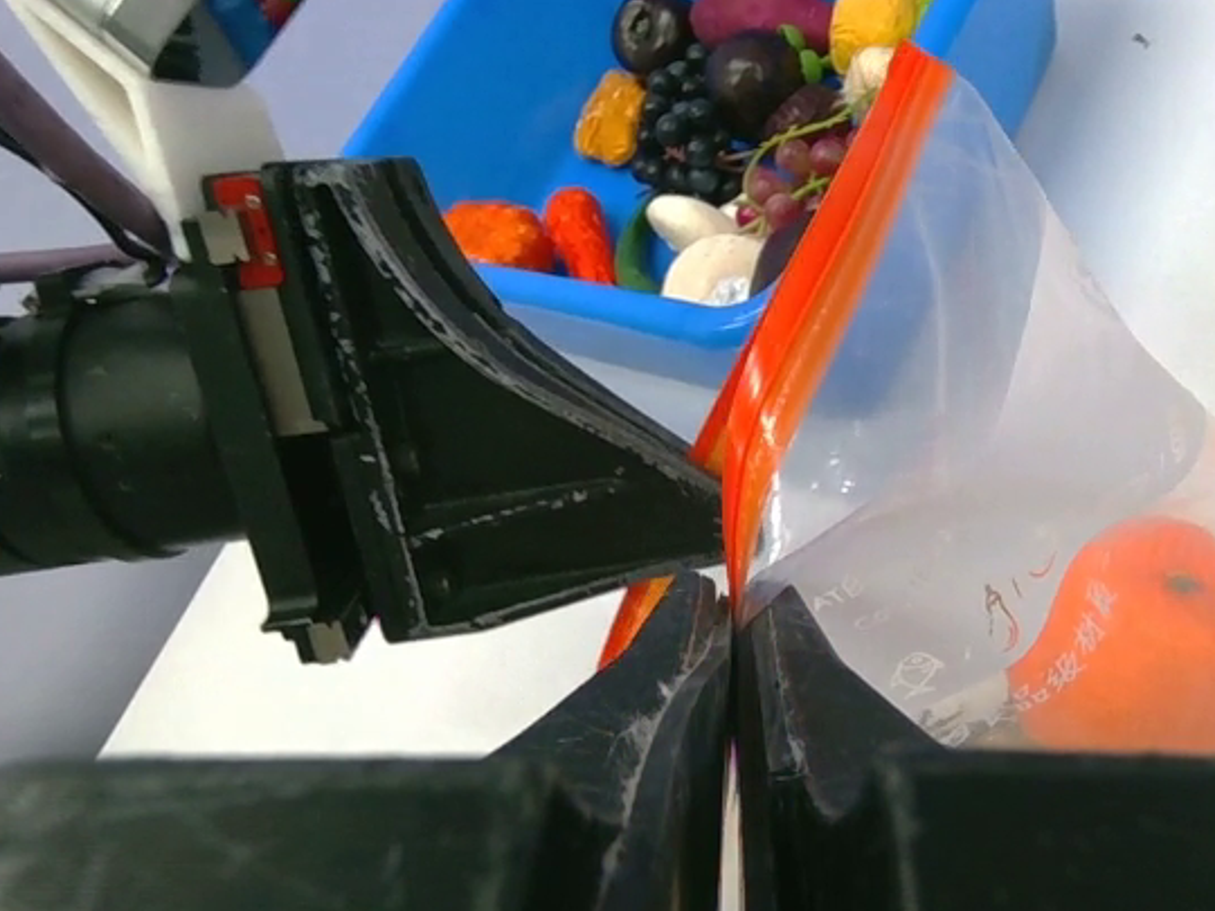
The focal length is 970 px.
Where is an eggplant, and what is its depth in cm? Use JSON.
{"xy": [655, 10], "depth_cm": 61.8}
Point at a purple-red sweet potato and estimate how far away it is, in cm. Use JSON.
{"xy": [754, 3], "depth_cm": 56.9}
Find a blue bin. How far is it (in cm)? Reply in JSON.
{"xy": [475, 111], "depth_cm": 63.1}
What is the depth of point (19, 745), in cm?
67.6
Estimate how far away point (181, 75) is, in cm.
18.0
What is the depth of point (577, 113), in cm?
68.7
